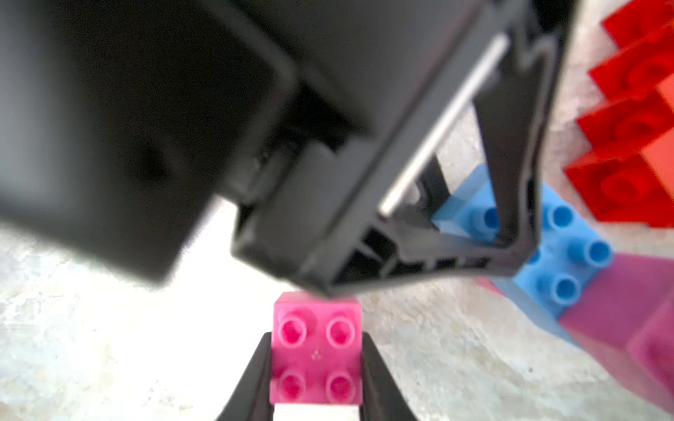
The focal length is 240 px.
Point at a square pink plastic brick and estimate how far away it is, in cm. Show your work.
Pixel: (317, 334)
Endpoints: (271, 348), (361, 349)
Size in pixels = √((361 − 271)² + (349 − 348)²) = 90 px
Real size ≈ 3.2 cm
Distance = focal length × real size ÷ size in pixels = 240 × 3.2 ÷ 90 = 8.5 cm
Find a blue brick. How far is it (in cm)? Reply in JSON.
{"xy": [574, 253], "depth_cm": 8.0}
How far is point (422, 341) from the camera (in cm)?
12.1
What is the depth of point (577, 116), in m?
0.123
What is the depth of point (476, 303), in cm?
12.1
